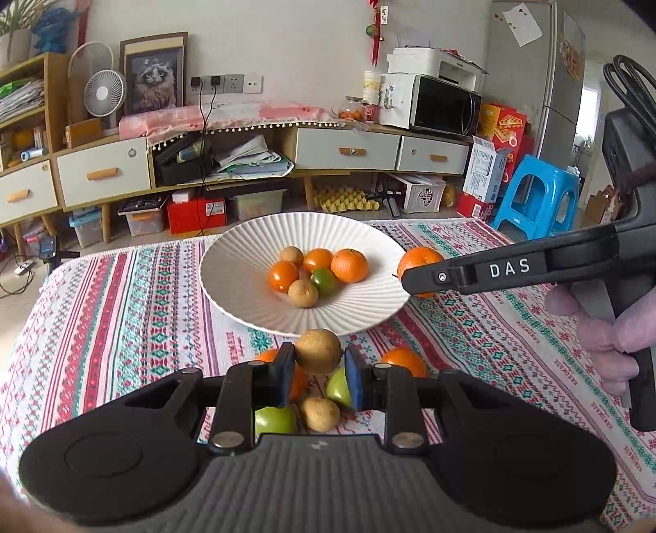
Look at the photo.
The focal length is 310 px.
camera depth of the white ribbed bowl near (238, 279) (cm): 29.2
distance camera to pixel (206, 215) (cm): 108.9
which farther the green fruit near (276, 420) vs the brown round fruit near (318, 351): green fruit
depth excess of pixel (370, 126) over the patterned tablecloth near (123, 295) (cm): 89.2
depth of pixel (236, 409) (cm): 7.4
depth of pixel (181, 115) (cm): 88.0
